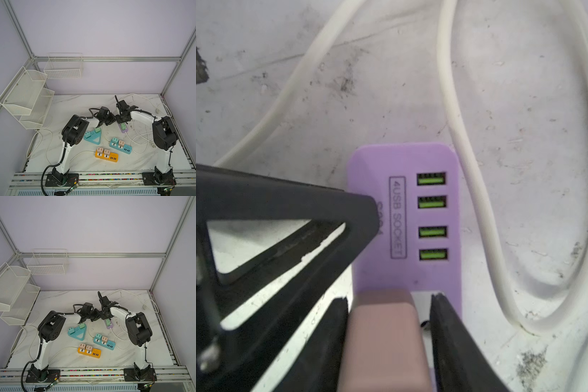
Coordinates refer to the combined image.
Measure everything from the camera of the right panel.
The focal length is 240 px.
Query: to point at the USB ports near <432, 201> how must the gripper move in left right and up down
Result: Right: 2.0 centimetres, up: 3.2 centimetres
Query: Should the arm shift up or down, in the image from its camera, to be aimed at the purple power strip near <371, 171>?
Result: Up
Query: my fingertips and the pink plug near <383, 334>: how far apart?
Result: 2.4 centimetres
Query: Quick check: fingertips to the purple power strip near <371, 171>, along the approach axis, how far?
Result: 2.8 centimetres
